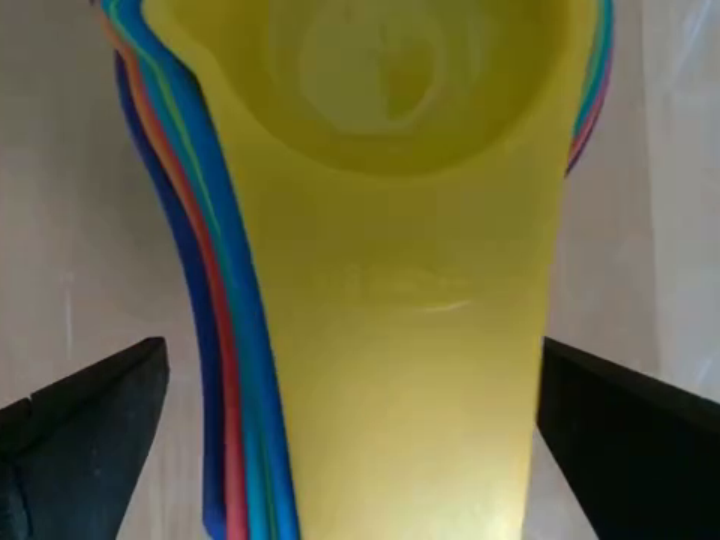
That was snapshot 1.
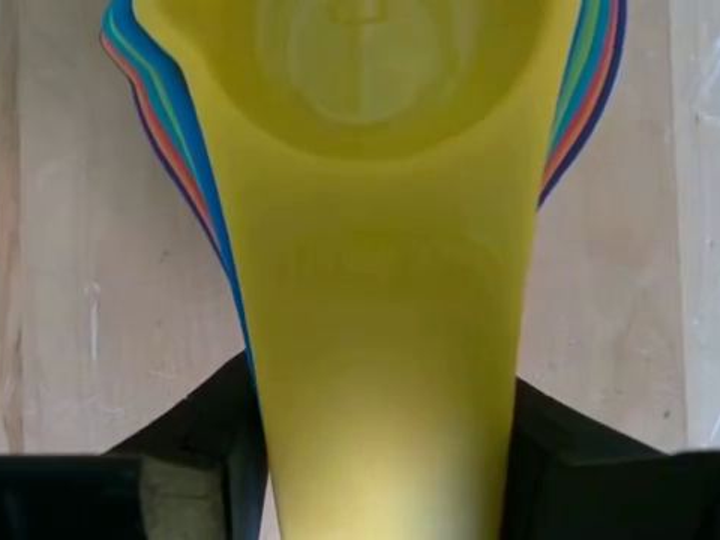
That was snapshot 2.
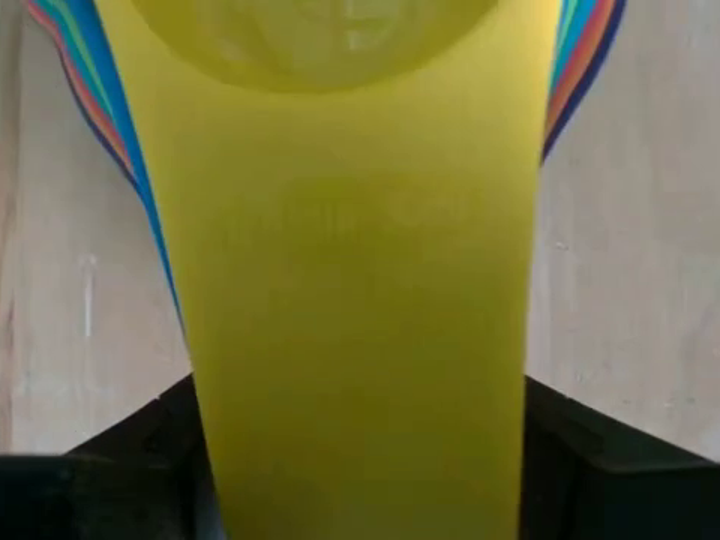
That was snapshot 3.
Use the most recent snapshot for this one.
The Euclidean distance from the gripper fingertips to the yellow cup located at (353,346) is 5cm.
